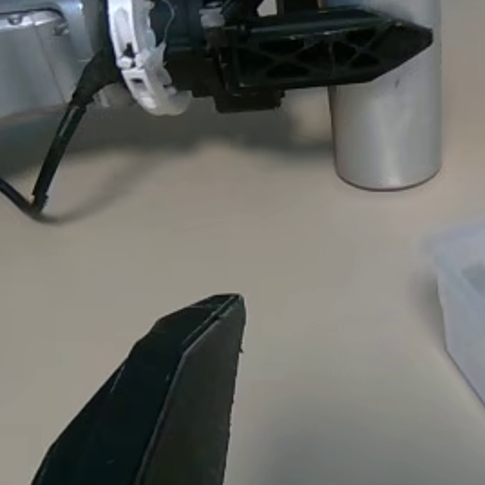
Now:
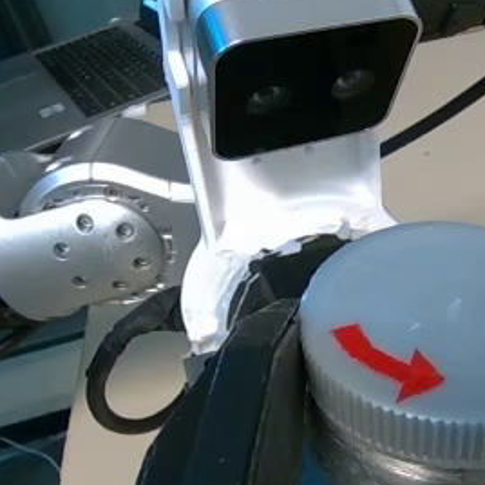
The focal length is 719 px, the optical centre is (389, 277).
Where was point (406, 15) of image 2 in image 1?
out of view
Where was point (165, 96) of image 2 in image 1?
out of view
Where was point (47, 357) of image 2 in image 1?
out of view
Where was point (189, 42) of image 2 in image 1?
out of view
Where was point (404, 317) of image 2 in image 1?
out of view
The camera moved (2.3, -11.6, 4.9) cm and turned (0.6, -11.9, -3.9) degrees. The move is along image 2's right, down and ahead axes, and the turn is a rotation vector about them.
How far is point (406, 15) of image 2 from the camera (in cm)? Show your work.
In image 1: out of view, so can't triangulate
Depth ≈ 14.5 cm
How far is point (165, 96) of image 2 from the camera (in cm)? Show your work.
In image 1: out of view, so can't triangulate
Depth ≈ 63.8 cm
